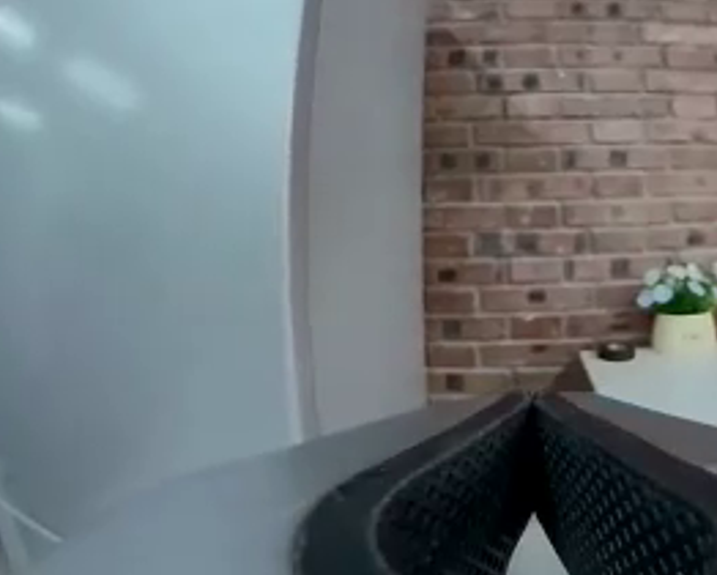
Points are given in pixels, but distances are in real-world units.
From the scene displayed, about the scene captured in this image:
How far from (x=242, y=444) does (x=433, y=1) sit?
0.910 meters

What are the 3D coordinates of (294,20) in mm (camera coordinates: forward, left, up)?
(271, 58, 184)

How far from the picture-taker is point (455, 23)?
780mm

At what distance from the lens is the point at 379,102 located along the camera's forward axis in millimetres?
476

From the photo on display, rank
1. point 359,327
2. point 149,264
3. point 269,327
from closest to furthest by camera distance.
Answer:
point 269,327 → point 149,264 → point 359,327

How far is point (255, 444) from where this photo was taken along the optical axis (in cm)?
32.1

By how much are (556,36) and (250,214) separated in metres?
0.787

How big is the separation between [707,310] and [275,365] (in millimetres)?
747

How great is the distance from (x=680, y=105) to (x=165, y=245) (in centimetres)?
91.8

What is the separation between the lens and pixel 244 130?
0.291 meters

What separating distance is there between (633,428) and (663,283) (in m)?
0.722

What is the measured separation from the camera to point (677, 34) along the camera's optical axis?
0.598 m

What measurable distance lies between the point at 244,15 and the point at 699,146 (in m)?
0.864

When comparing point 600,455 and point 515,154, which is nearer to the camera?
point 600,455

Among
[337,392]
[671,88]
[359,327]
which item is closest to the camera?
[337,392]

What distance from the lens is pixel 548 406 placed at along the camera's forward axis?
10.2 cm

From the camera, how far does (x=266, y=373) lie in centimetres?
30.9

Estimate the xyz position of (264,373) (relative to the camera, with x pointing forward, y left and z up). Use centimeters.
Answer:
(30.9, 6.6, -6.0)

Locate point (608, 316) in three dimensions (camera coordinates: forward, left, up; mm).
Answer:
(756, -499, -80)

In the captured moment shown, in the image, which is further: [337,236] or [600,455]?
[337,236]

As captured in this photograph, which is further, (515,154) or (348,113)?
(515,154)

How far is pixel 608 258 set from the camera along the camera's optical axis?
0.738 metres

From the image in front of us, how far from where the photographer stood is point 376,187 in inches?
19.15
